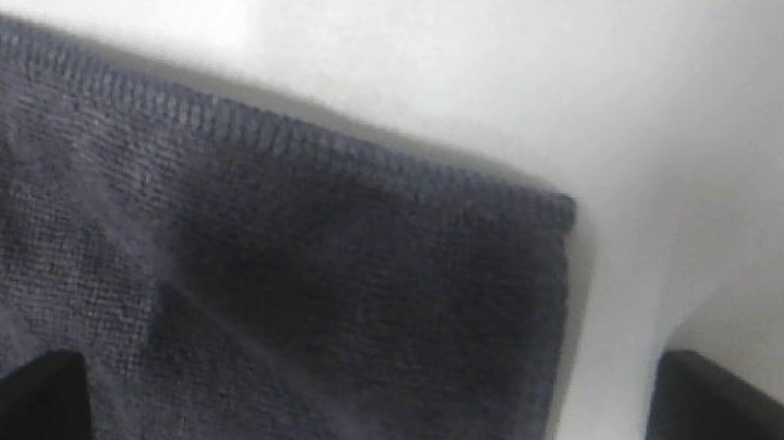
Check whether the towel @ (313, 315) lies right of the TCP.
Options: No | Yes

No

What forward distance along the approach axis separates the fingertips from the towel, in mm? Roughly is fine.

17mm

